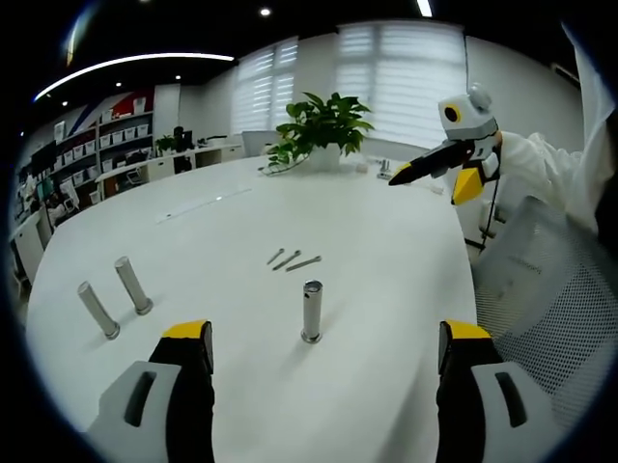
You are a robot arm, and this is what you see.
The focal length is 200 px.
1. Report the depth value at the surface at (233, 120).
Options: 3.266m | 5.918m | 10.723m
3.266m
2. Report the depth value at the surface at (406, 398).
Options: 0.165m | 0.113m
0.113m
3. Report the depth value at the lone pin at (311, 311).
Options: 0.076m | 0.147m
0.147m
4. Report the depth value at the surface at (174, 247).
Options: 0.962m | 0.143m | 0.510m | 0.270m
0.270m
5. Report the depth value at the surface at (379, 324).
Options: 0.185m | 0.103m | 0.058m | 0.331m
0.185m
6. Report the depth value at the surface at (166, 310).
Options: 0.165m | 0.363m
0.165m
